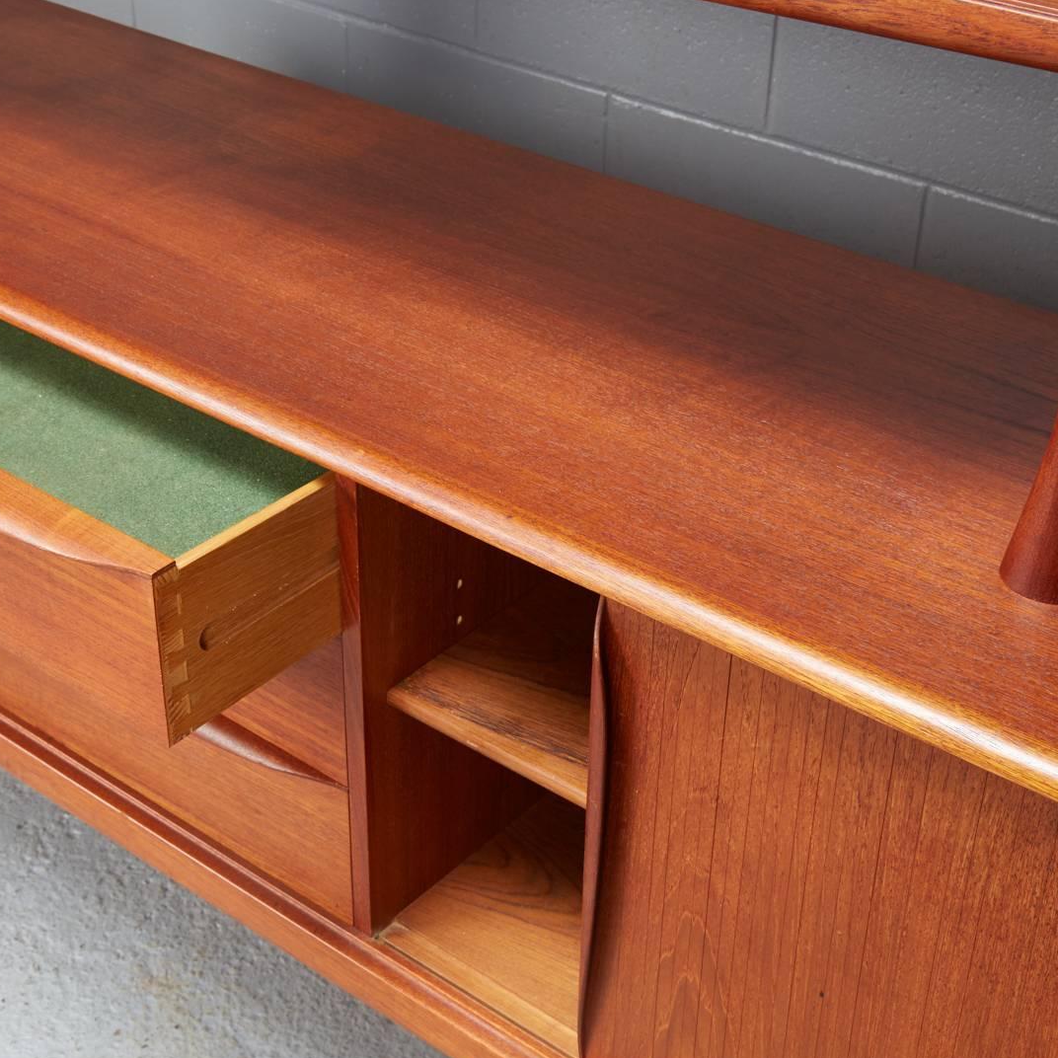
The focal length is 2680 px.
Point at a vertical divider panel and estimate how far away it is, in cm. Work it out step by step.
Position in the image: (385, 745)
Opposite edges: (409, 508), (413, 899)
Apparent span = √((413 - 409)² + (899 - 508)²) = 391 px
Real span ≈ 31.1 cm
Depth = focal length × real span / apparent span = 2680 × 31.1 / 391 = 213.2 cm
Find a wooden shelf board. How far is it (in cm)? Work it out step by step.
Position in the image: (509, 923)
Opposite edges: (499, 1012), (541, 796)
Apparent span = √((541 - 499)² + (1012 - 796)²) = 220 px
Real span ≈ 17.8 cm
Depth = focal length × real span / apparent span = 2680 × 17.8 / 220 = 216.8 cm
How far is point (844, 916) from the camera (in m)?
1.835
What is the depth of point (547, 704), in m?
2.058
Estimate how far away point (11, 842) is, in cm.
277.3
